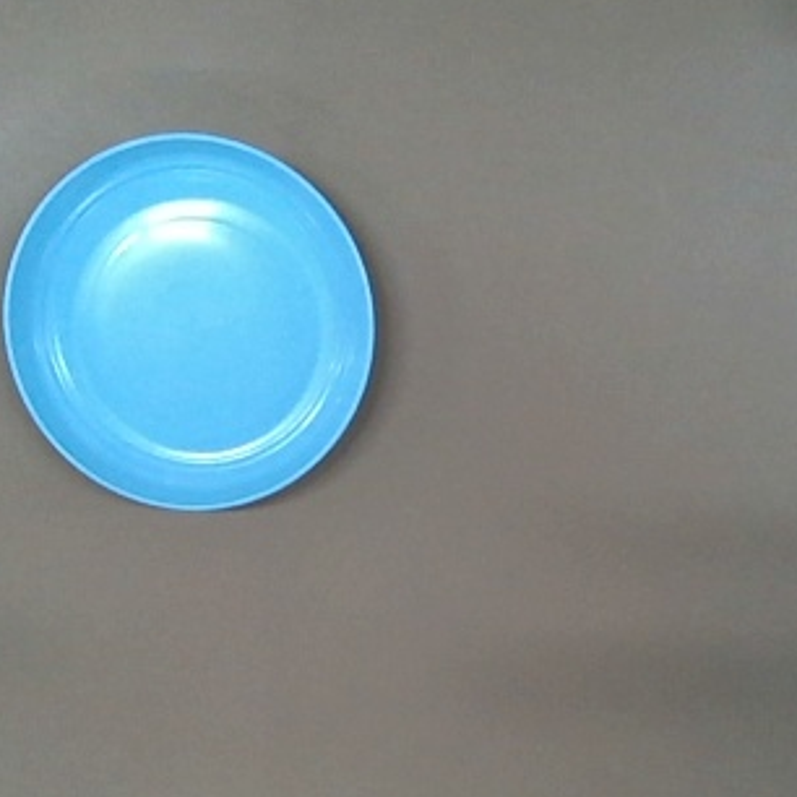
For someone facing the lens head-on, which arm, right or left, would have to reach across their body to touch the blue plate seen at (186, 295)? Left.
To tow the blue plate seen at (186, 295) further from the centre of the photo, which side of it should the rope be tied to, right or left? Left.
